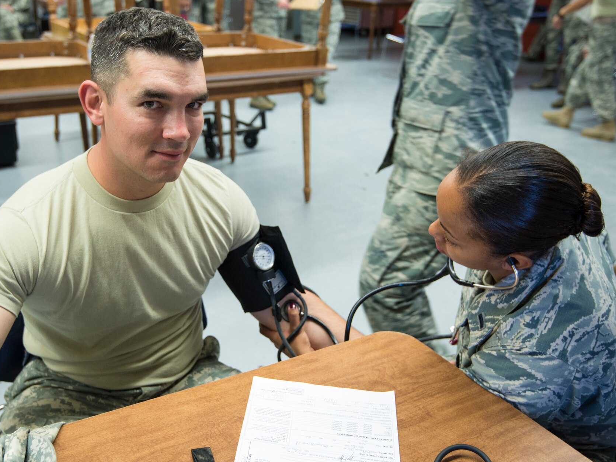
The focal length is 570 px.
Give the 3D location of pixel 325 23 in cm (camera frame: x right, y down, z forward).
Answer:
(9, -102, 279)

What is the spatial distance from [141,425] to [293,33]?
8.52 m

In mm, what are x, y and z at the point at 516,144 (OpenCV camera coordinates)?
(339, -141, 922)

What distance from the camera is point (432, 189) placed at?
5.51ft

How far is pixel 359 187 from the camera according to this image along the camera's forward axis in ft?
11.2

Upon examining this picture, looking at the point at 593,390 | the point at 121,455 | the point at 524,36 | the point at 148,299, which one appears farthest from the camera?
the point at 524,36

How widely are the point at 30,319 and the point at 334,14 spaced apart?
4864mm

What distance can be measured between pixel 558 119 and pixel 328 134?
6.63 feet

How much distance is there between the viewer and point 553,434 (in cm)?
86

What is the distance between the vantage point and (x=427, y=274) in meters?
1.74

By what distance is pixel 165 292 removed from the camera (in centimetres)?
115

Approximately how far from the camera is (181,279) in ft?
3.79

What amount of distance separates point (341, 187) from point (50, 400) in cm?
245

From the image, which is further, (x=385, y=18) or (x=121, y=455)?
(x=385, y=18)

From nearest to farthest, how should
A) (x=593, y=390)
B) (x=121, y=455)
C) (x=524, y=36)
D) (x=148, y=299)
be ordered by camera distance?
(x=121, y=455) → (x=593, y=390) → (x=148, y=299) → (x=524, y=36)

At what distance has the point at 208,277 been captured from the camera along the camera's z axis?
1217 millimetres

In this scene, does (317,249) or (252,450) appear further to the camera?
(317,249)

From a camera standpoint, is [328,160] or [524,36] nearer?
[328,160]

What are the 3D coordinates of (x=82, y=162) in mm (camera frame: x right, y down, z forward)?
(-426, -130, 1068)

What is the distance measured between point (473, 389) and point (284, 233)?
6.22ft

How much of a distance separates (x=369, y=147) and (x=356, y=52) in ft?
13.6

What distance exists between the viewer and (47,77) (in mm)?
2283

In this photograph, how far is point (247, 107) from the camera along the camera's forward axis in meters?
4.98
